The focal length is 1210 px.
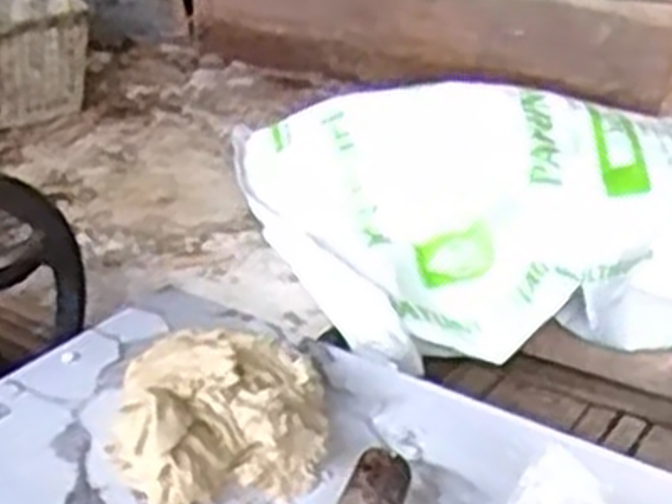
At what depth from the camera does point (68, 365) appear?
0.874 m

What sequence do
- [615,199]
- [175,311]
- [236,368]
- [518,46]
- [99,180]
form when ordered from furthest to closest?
[518,46]
[99,180]
[615,199]
[175,311]
[236,368]

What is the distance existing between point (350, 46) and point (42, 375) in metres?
1.250

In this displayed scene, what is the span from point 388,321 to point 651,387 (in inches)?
13.39

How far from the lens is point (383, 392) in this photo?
84.1 cm

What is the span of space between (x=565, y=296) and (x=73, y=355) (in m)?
0.562

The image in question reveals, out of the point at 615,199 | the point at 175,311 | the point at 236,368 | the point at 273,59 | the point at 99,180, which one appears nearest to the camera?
the point at 236,368

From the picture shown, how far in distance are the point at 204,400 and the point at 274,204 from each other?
2.313 feet

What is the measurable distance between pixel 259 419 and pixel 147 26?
5.319 ft

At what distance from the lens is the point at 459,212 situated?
1.319m

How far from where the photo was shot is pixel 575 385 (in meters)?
1.468

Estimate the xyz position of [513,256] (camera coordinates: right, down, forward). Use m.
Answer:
(0.184, 0.005, 1.269)

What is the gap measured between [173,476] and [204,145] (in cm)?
112.8

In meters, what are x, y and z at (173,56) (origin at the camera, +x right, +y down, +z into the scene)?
(-0.283, -0.342, 2.122)

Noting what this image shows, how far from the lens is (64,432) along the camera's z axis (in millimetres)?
799

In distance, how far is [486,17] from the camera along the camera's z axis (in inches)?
73.72

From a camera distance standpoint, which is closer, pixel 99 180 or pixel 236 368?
pixel 236 368

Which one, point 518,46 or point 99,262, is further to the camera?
point 518,46

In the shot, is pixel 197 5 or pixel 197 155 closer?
pixel 197 155

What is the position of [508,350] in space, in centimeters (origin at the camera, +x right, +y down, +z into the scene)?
(17.9, 10.3, 126.9)

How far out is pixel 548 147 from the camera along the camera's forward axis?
1311mm

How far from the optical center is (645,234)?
1.248 meters

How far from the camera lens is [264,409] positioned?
0.744 metres
